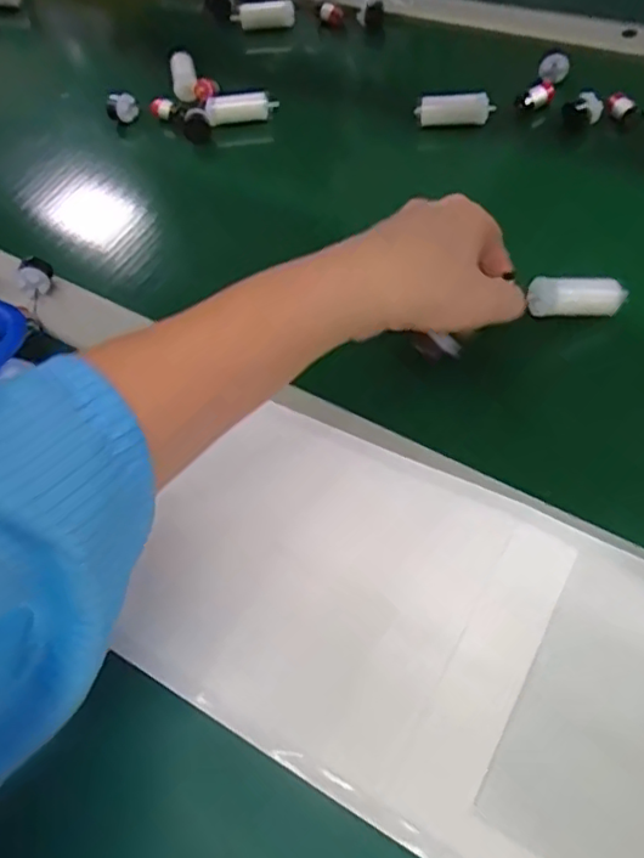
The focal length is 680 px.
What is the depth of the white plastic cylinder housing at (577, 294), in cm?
38.0
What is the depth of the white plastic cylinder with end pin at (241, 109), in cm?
56.7
